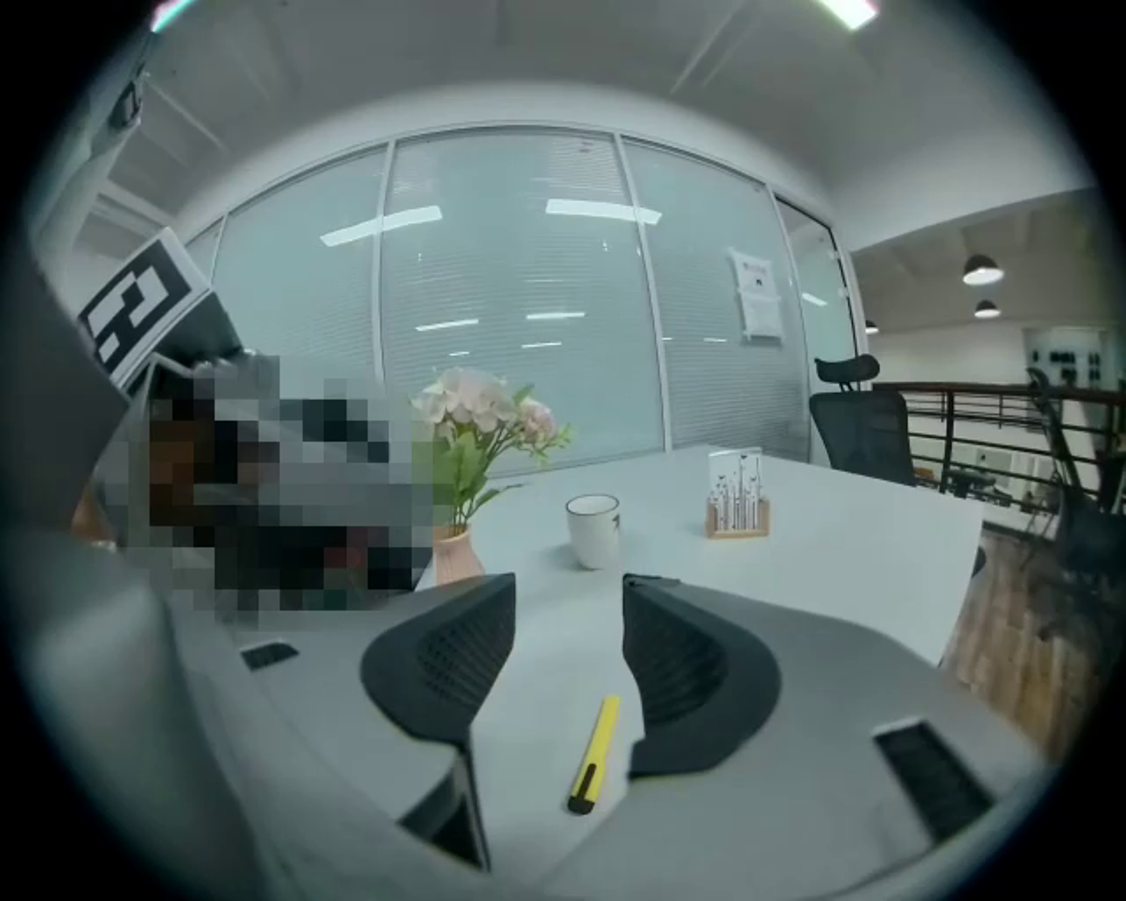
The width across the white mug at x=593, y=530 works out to 6.7 centimetres.
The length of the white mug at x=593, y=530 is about 11.2 centimetres.
